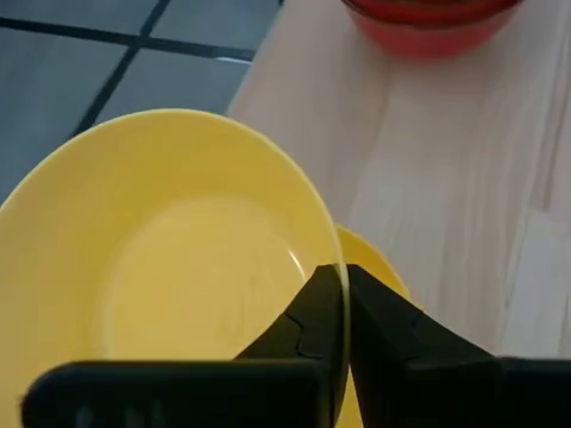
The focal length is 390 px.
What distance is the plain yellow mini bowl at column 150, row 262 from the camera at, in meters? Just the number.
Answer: 0.149
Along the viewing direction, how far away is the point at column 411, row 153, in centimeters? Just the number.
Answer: 22.0
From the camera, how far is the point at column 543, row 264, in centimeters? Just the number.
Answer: 31.0
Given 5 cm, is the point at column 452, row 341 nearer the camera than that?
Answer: No
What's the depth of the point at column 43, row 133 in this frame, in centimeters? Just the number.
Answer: 181.0
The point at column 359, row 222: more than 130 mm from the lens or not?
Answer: Yes
